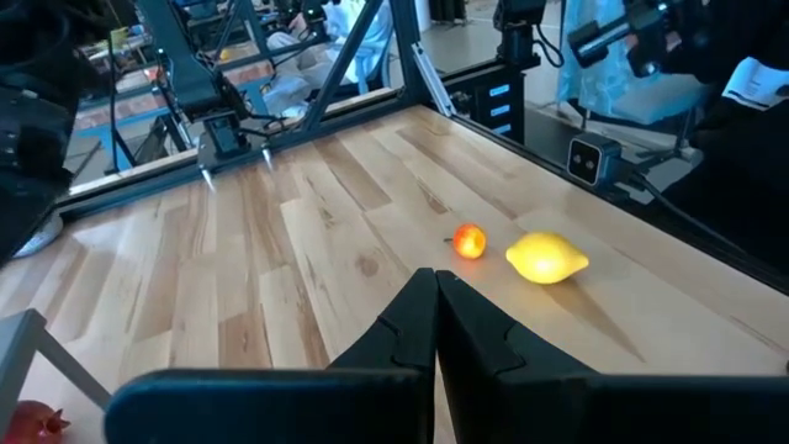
the lemon at (544, 257) real width (cm) ... 4.7
camera depth of the small orange fruit at (470, 241) (cm) ... 37.4
the lemon at (544, 257)–the red fruit at (37, 426) distance (cm) ... 39.9
the small orange fruit at (470, 241) est. width (cm) ... 3.0
